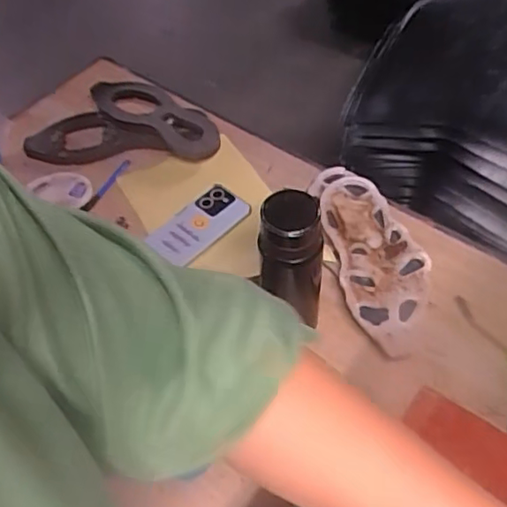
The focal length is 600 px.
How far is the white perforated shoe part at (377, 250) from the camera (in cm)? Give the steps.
Endpoints: (340, 166), (404, 355)
Actual span: about 28.0 cm
Span in pixels = sqrt((404 - 340)^2 + (355 - 166)^2) = 200 px
Distance = focal length * actual span / span in pixels = 600 * 28.0 / 200 = 84.0 cm
